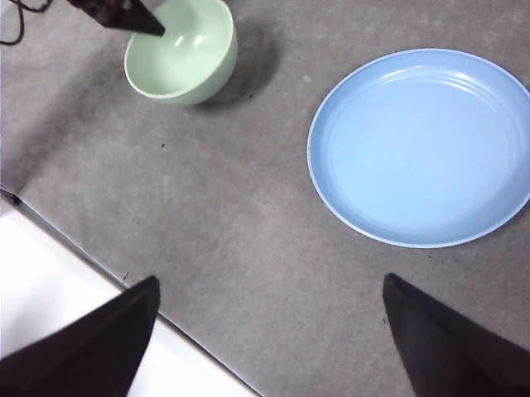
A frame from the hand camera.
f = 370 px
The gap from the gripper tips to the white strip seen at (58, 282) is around 15.5in.
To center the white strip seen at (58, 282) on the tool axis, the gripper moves 9.5in left and 6.8in down.
